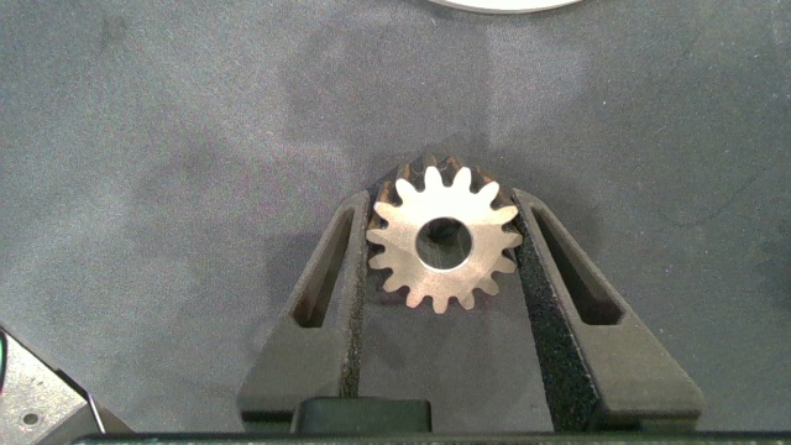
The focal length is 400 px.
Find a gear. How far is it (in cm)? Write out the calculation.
Location: (435, 252)
Endpoints: (374, 218), (505, 250)
Size in the image = √((505 - 374)² + (250 - 218)²) = 135 px
Actual size ≈ 3.7 cm
Distance from the camera = focal length × actual size / size in the image = 400 × 3.7 / 135 = 11.0 cm
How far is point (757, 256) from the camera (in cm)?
13.0
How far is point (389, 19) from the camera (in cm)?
11.1
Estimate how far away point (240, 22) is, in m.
0.11
